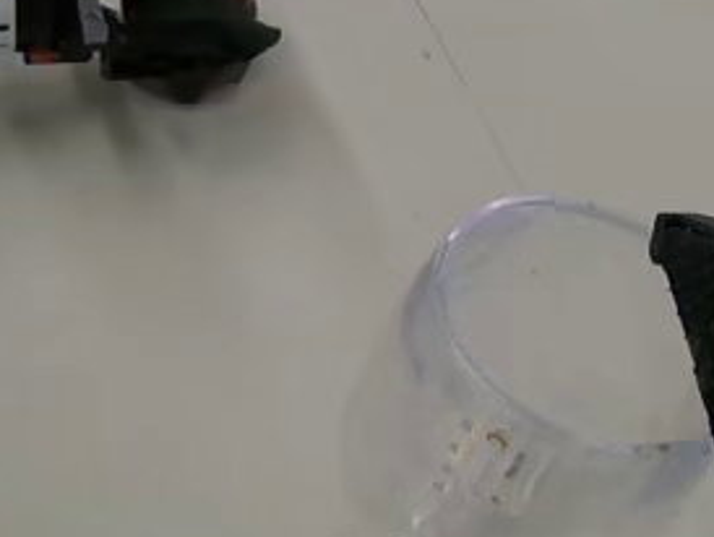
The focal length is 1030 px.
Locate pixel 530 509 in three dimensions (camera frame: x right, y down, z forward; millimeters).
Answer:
(32, 46, 212)

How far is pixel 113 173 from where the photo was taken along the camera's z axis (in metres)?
0.44

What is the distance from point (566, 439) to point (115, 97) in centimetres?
32.8

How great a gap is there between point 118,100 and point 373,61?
0.438ft

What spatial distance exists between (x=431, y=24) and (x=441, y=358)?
37.4cm

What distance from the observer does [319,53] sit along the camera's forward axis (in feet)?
1.69

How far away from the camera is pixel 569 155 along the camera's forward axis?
50.4 cm

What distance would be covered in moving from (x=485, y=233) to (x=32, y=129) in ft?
0.95

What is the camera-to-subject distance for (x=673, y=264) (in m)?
0.11

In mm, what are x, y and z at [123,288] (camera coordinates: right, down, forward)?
(-93, 8, 405)

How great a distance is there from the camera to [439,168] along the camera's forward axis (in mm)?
481

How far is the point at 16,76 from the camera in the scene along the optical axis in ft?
1.52

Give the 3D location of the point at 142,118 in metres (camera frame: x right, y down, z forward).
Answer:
(-0.099, -0.069, 0.462)

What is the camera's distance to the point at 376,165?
0.47m

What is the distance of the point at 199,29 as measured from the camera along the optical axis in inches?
16.93

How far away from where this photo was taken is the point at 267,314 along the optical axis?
0.41 metres
